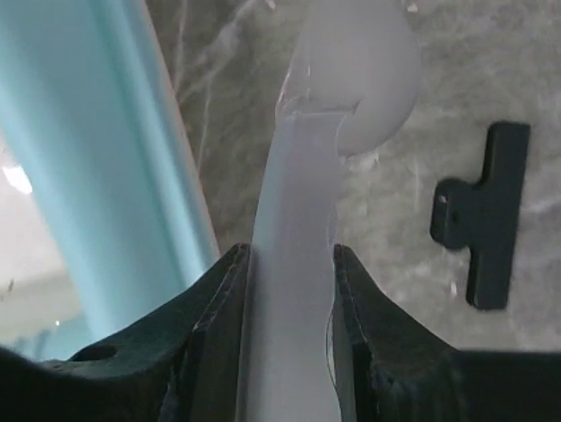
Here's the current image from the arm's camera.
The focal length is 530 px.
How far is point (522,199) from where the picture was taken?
Roughly 27.3 centimeters
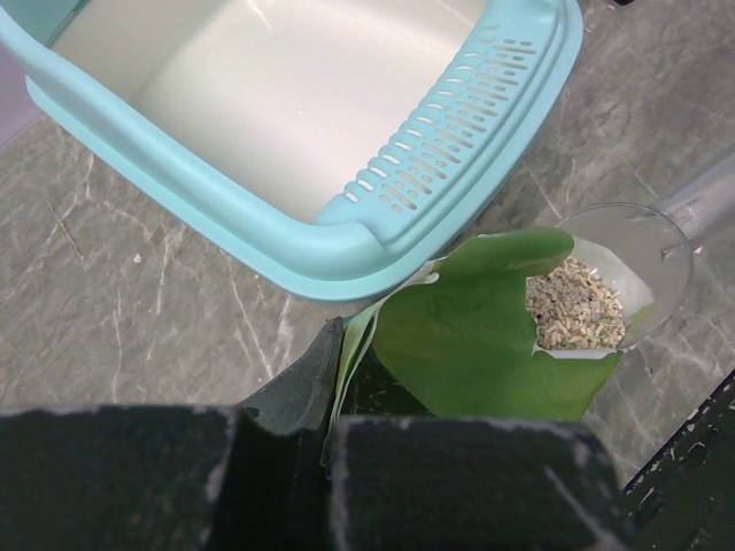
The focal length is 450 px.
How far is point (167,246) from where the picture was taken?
Roughly 45.3 centimeters
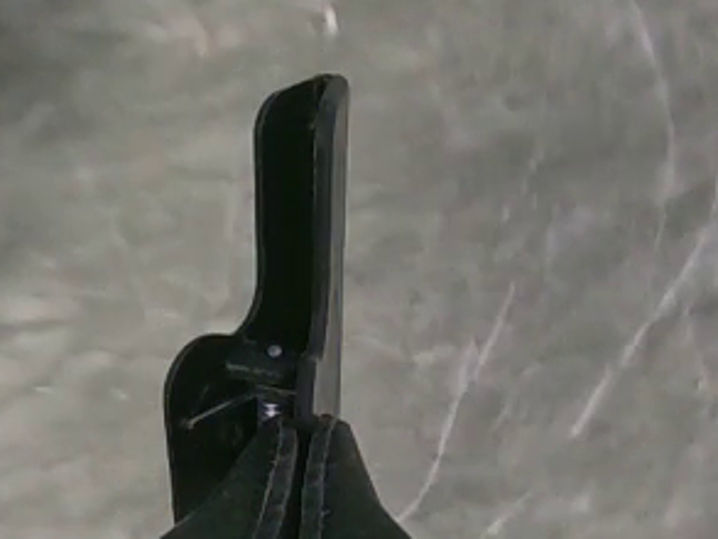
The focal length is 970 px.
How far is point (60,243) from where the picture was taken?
Roughly 27.8 centimeters
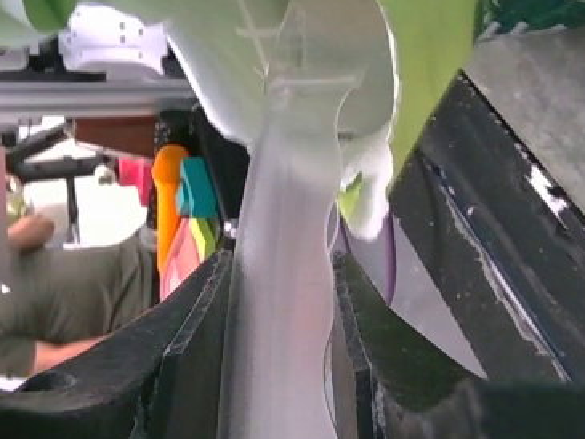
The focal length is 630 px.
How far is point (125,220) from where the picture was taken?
Roughly 257.3 centimeters
